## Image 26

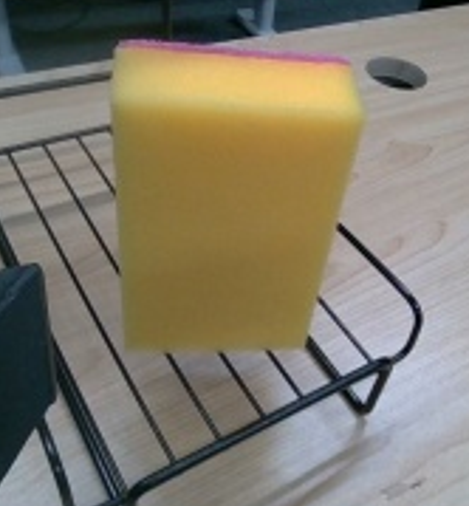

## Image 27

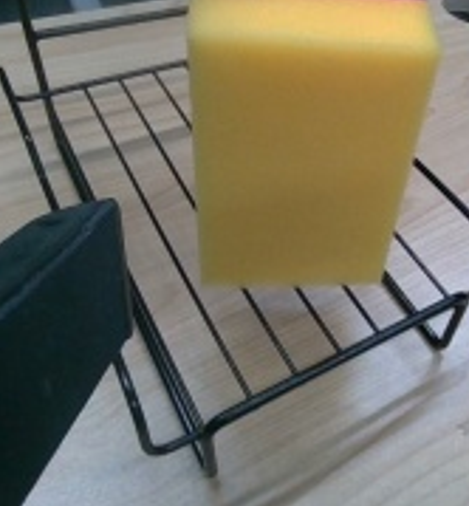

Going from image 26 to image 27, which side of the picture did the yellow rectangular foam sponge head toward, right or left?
Right
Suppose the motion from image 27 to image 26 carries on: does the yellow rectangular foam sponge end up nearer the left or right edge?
Left
